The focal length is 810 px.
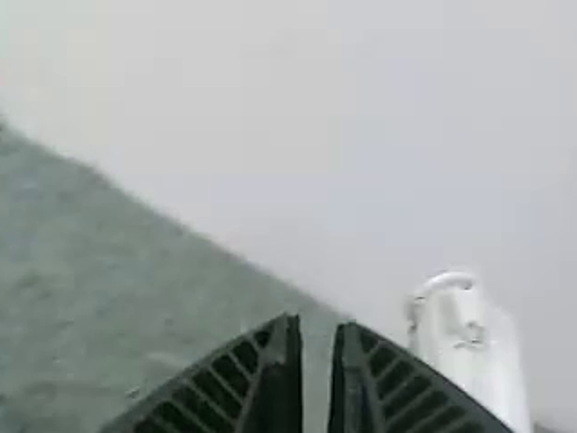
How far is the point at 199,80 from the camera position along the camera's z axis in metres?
0.599

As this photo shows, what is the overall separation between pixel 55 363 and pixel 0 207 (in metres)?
0.150

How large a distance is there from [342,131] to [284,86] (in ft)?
0.172

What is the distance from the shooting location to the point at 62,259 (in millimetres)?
541

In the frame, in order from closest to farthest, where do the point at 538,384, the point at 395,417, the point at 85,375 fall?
the point at 395,417 < the point at 85,375 < the point at 538,384

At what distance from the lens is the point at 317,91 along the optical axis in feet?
1.859

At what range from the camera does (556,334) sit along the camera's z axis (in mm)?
556

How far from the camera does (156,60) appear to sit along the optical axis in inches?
23.90

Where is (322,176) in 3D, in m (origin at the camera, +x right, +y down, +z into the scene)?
(0.025, -0.029, 0.586)

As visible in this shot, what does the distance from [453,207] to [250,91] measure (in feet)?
0.547

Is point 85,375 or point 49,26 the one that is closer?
point 85,375

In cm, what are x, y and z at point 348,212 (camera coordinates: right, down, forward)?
(4.3, -0.3, 58.7)

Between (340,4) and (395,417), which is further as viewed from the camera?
(340,4)

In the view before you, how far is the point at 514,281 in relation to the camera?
1.816 ft

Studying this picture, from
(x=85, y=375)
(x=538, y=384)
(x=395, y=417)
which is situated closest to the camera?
(x=395, y=417)

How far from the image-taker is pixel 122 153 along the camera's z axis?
642mm

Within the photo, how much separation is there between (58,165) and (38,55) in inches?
3.42

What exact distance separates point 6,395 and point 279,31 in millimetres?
286

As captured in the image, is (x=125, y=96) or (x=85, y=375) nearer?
(x=85, y=375)

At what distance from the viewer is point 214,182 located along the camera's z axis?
2.035 feet

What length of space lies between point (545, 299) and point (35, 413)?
327 mm

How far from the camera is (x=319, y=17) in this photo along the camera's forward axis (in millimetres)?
548

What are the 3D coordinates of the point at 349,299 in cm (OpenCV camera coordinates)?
(4.5, 6.1, 60.3)
